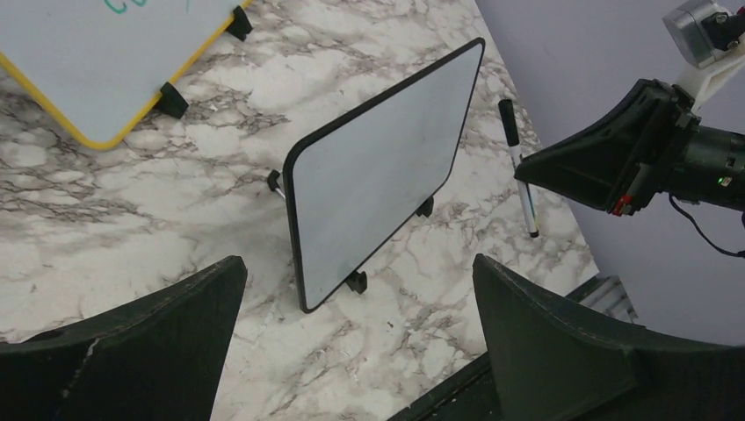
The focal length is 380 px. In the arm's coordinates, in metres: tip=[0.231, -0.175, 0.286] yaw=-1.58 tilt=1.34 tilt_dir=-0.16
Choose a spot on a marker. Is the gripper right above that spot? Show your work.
Marker: pixel (505, 104)
Going straight down, the gripper lands at: (215, 335)
Offset right in the picture ≈ 0.166 m
Offset up in the picture ≈ 0.180 m
Picture right, in the arm's axes = (cos(yaw), sin(yaw)) = (cos(-1.58), sin(-1.58)) = (-0.009, -1.000)
Picture up, in the arm's axes = (-sin(yaw), cos(yaw)) = (1.000, -0.009)
Move = offset right * picture right + offset up * picture up = 0.166 * (-0.009, -1.000) + 0.180 * (1.000, -0.009) = (0.179, -0.168) m
New position = tip + move = (0.231, -0.175) + (0.179, -0.168) = (0.410, -0.343) m
Distance to move = sqrt(0.179^2 + (-0.168)^2) = 0.245 m
Lined up (within 0.02 m)? 0.245 >= 0.02, so no
